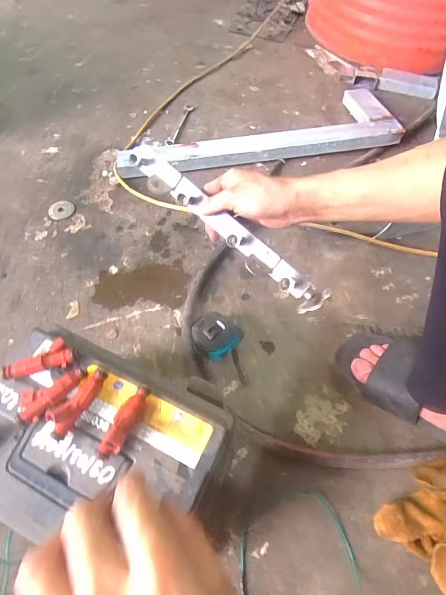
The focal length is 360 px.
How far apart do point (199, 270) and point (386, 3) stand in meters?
0.99

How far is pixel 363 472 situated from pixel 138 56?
4.053 feet

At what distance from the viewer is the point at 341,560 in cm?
44.7

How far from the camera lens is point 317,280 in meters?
0.65

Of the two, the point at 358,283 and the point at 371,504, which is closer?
the point at 371,504

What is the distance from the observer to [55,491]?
317 mm

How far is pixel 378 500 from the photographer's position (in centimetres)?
48.0

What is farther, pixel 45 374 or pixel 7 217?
pixel 7 217

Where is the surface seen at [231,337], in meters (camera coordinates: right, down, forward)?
(0.013, 0.061, 0.548)

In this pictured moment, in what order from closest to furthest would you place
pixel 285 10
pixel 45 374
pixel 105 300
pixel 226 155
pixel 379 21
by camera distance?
pixel 45 374
pixel 105 300
pixel 226 155
pixel 379 21
pixel 285 10

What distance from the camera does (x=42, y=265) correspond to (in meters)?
0.66

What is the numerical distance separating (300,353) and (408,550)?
0.28 m

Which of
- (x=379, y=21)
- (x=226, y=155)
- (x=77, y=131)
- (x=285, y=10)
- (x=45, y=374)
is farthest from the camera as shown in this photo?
(x=285, y=10)

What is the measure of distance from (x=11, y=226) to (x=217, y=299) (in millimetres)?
448

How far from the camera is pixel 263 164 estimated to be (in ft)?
2.64

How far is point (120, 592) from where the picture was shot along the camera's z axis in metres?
0.16

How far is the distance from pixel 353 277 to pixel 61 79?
38.85 inches

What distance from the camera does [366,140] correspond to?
0.80 m

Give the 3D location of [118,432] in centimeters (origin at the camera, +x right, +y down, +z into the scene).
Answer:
(-9.2, 11.9, 32.0)

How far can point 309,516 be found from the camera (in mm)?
473

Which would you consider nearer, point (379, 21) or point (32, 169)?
point (32, 169)

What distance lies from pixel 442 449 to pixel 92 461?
0.47m

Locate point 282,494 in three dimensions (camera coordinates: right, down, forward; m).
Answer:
(0.081, 0.265, 0.485)
